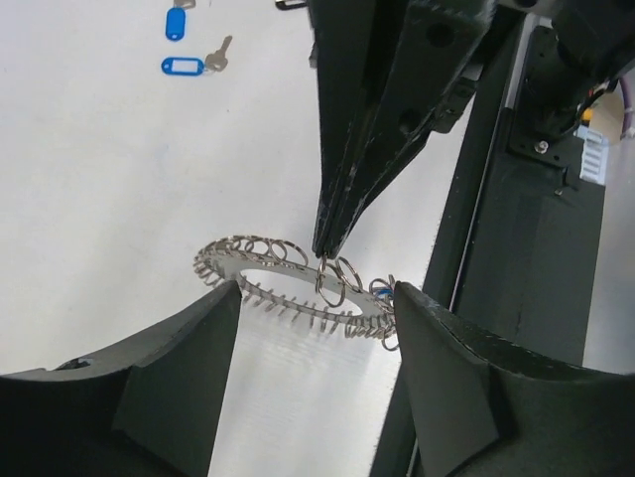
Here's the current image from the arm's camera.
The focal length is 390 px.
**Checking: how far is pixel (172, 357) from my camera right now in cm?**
8.4

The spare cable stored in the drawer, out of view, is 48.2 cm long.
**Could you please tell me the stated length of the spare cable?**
48.2 cm

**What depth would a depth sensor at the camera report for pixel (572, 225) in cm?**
41.1

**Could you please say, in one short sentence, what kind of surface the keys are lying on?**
They are on a plain white or pale grey surface.

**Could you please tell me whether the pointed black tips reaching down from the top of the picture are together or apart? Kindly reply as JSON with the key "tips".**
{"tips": "together"}

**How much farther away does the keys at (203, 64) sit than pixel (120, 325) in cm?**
9.4

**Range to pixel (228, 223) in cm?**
39.0

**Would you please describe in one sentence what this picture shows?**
Pointed black tips reach down to small metal rings on an oval object edged with many rings, with keys and blue tags lying farther back and two dark gripper fingers in the foreground.

